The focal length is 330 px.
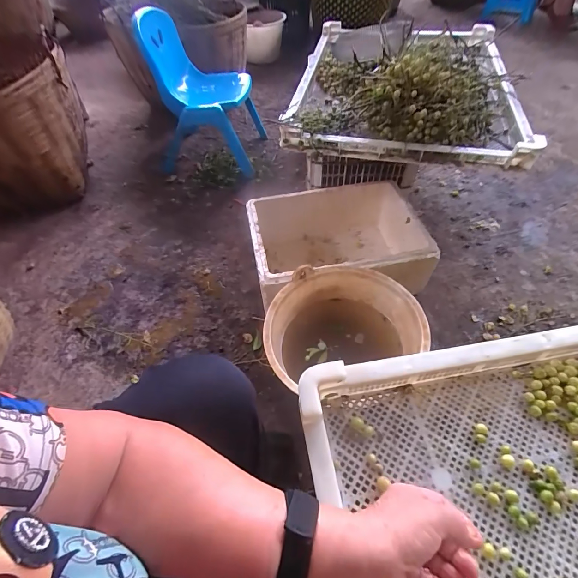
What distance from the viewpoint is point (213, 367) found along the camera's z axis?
364mm

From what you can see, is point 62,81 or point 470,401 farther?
point 62,81

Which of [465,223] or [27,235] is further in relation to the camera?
[27,235]

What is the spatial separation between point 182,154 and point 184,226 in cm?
56.6

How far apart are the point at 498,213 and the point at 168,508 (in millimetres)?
1283

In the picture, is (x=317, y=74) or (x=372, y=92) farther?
(x=317, y=74)

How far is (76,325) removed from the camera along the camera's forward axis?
941mm

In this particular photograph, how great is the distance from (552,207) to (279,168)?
1009 mm

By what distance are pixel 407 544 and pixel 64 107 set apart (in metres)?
1.468

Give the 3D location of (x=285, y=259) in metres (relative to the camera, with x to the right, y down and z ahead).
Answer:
(-0.011, -0.093, 1.049)

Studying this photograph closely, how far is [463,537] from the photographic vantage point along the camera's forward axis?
0.277m

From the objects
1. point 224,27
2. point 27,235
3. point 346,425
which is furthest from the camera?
point 224,27

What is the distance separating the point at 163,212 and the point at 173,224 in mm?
89

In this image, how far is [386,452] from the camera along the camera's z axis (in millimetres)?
405

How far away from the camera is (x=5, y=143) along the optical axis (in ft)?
3.319

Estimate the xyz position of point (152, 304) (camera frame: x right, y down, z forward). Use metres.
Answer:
(-0.400, 0.045, 0.971)

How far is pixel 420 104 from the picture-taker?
77.4cm

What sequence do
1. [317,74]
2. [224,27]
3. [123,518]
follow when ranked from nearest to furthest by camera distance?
[123,518] → [317,74] → [224,27]

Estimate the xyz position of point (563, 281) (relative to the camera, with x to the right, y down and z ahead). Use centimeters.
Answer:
(78.5, -2.0, 95.1)

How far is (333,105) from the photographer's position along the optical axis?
100.8cm

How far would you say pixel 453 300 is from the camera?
932mm

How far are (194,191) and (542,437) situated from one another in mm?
1312

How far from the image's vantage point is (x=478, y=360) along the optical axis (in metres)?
0.430
